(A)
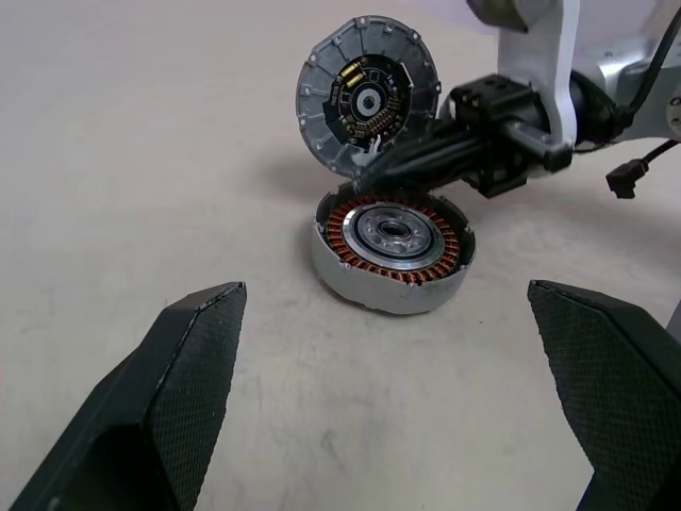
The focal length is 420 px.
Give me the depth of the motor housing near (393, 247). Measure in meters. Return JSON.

{"result_m": 0.204}

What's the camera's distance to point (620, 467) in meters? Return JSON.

{"result_m": 0.069}

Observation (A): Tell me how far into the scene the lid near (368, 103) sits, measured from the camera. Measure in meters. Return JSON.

{"result_m": 0.218}

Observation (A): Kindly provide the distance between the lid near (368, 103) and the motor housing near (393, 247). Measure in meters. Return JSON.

{"result_m": 0.077}

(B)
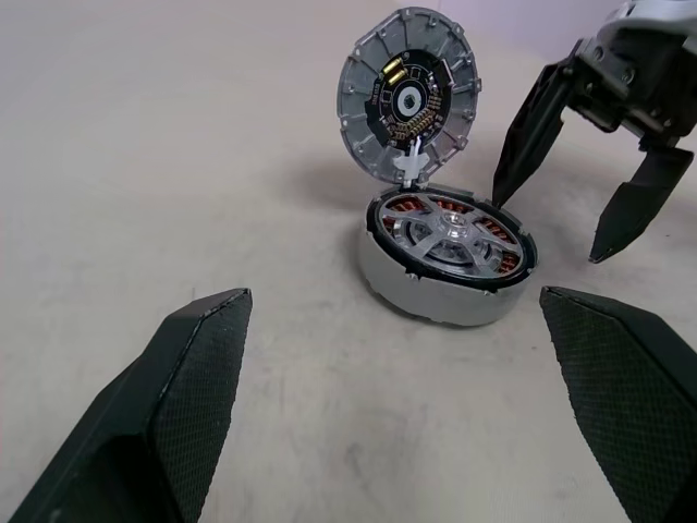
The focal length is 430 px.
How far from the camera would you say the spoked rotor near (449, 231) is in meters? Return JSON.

{"result_m": 0.209}

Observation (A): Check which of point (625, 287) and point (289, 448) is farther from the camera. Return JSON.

{"result": "point (625, 287)"}

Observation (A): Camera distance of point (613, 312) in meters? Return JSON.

{"result_m": 0.075}

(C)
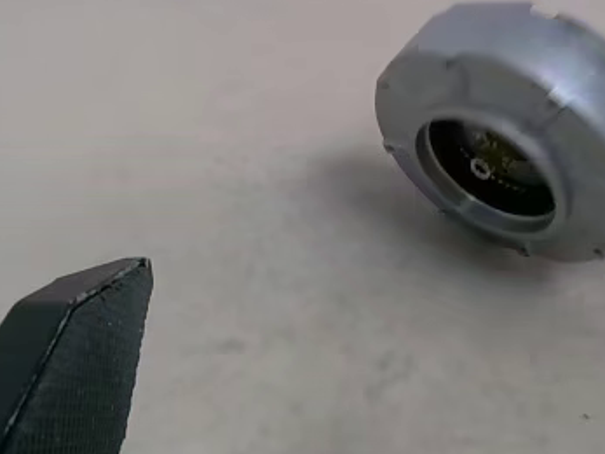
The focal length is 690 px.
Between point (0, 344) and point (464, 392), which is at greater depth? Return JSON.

{"result": "point (464, 392)"}

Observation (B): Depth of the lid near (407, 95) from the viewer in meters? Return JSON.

{"result_m": 0.221}

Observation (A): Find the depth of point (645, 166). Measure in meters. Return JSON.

{"result_m": 0.250}

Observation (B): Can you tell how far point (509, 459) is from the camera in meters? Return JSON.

{"result_m": 0.161}

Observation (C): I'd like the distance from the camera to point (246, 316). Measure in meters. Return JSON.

{"result_m": 0.217}

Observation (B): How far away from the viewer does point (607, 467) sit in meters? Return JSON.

{"result_m": 0.077}

